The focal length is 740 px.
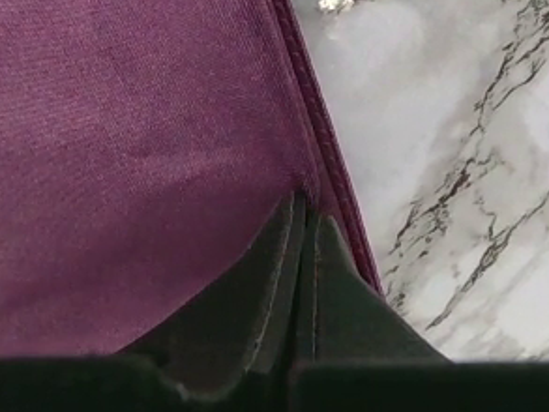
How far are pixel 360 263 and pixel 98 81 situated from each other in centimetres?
6.9

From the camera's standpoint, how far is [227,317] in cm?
9.2

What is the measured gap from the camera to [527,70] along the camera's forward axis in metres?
0.150

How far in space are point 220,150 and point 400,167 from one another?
0.040 m

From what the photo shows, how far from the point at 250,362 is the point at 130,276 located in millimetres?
90

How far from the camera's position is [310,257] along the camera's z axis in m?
0.116

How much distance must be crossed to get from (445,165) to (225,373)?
0.328 feet

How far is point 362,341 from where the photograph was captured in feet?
0.272

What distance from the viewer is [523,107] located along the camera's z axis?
0.154 m

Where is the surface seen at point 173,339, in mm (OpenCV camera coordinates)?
(-11, 15, 86)

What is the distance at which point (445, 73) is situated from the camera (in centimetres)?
14.9

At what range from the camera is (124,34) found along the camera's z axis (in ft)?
0.443

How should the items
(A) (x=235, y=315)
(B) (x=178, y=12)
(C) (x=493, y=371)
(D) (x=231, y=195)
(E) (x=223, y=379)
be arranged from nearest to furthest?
1. (C) (x=493, y=371)
2. (E) (x=223, y=379)
3. (A) (x=235, y=315)
4. (B) (x=178, y=12)
5. (D) (x=231, y=195)

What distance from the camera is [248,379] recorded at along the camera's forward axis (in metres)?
0.071

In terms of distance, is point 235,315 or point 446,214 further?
point 446,214

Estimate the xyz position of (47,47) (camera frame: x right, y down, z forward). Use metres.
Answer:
(-0.041, -0.029, 0.135)

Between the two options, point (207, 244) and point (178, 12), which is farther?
point (207, 244)

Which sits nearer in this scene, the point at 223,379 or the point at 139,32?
the point at 223,379

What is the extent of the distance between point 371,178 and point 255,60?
0.039 metres

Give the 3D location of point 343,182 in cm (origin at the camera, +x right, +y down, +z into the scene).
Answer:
(1.5, -0.5, 15.4)

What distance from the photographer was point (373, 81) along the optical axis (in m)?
0.148

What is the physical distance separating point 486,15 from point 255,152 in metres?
0.054

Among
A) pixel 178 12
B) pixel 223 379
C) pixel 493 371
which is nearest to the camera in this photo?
pixel 493 371
